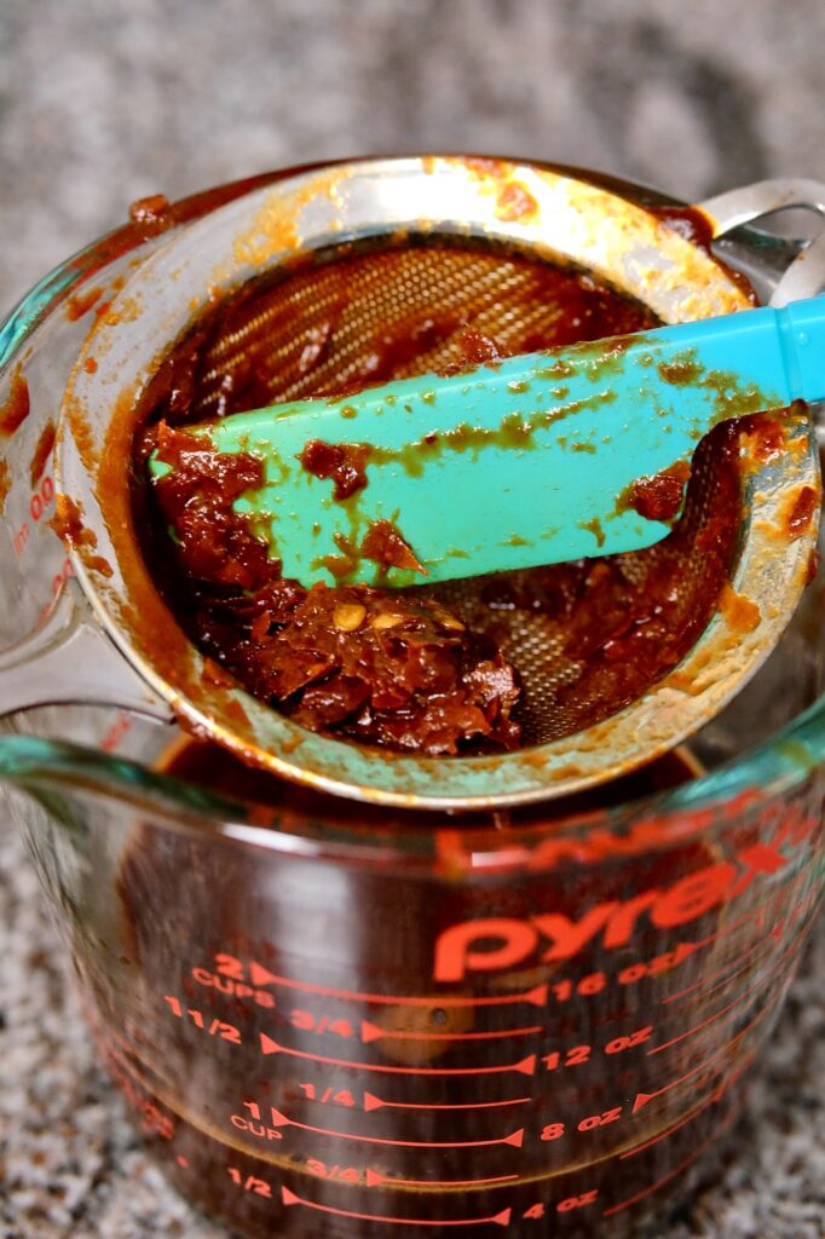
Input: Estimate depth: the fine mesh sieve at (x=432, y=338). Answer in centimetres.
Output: 31.0 cm.
